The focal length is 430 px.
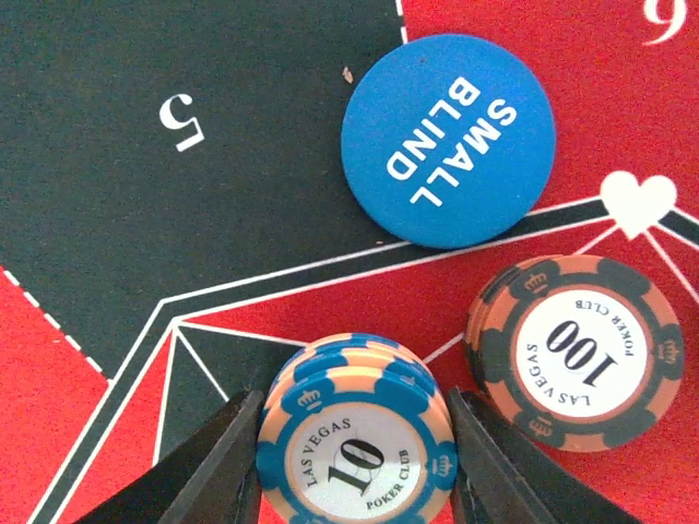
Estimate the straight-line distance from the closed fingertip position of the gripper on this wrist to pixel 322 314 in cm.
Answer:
2.4

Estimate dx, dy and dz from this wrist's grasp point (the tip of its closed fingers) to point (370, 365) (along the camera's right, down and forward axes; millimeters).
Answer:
(3, -14, -10)

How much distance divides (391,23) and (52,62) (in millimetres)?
86

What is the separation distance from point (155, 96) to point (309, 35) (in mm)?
41

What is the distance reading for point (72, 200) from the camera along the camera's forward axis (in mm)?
106

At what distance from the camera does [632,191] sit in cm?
9.7

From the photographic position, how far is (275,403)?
84 mm

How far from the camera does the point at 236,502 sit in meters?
0.079

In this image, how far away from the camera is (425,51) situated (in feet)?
0.315

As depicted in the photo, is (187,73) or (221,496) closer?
(221,496)

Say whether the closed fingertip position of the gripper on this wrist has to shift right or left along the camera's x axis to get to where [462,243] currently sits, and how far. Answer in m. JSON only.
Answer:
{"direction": "right", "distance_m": 0.025}

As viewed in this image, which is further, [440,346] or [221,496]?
[440,346]

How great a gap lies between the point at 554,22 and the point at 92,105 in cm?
11.4

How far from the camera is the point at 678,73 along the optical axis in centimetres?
9.7

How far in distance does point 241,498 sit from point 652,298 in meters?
0.089

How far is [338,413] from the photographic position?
0.273ft

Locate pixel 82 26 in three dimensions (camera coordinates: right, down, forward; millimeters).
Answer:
(-67, -59, 106)

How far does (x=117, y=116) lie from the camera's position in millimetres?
105

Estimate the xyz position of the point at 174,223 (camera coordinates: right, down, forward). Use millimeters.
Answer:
(-42, -9, 104)

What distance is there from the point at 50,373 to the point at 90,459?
0.92 inches

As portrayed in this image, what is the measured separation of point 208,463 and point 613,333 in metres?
0.078

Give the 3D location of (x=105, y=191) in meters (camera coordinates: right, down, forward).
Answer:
(-0.060, -0.018, 0.105)

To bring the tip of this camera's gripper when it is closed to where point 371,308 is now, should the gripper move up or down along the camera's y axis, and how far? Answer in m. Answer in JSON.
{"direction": "up", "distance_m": 0.023}

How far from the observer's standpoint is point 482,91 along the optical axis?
3.75 inches
